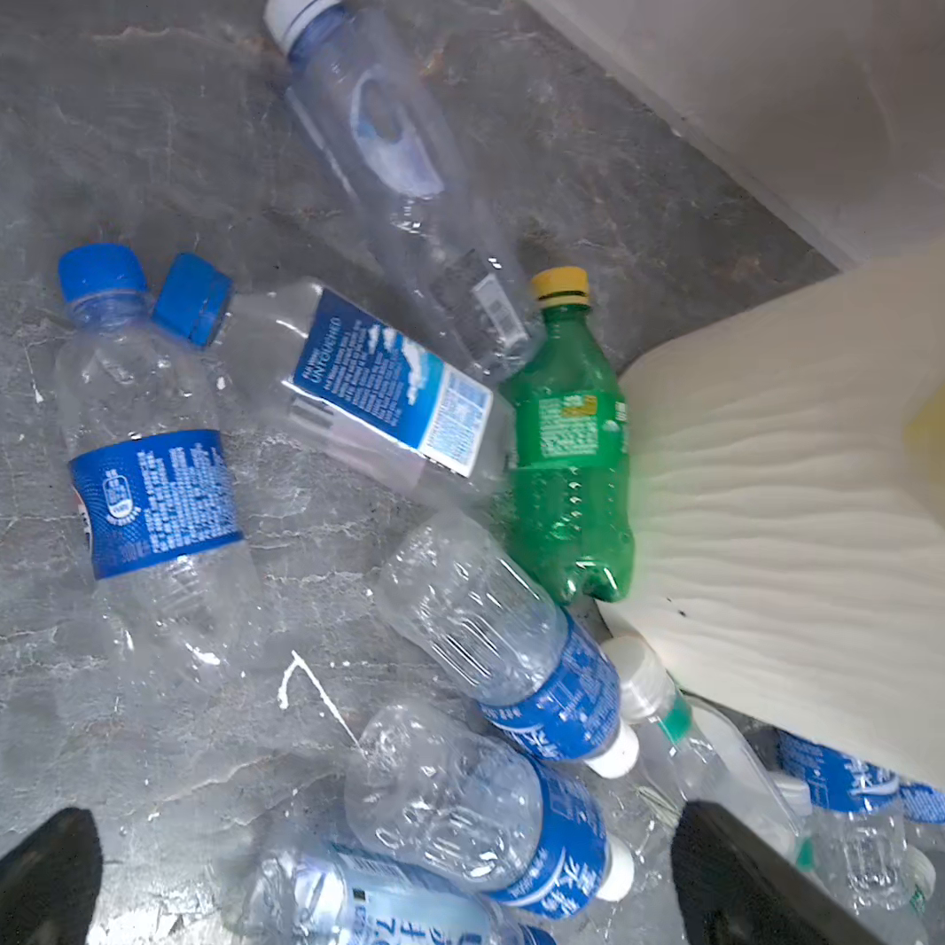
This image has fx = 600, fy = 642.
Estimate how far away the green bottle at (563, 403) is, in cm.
28.5
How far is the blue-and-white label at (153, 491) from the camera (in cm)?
19.5
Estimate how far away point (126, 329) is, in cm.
21.6
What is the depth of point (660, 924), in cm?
39.0
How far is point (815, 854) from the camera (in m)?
0.406
